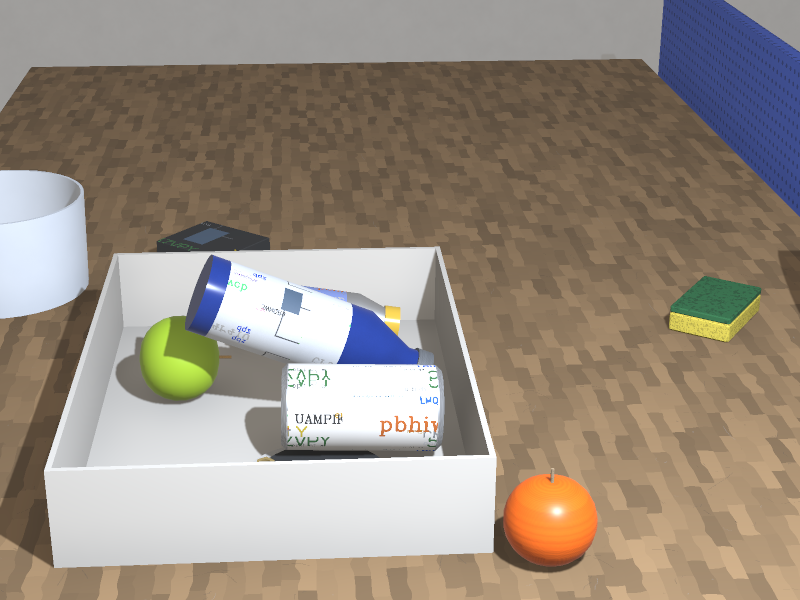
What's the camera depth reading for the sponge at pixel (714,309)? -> 51.8 inches.
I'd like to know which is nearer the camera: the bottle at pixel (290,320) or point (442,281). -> The bottle at pixel (290,320).
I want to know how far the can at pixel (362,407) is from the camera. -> 41.6 inches.
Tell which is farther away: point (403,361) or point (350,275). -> Point (350,275).
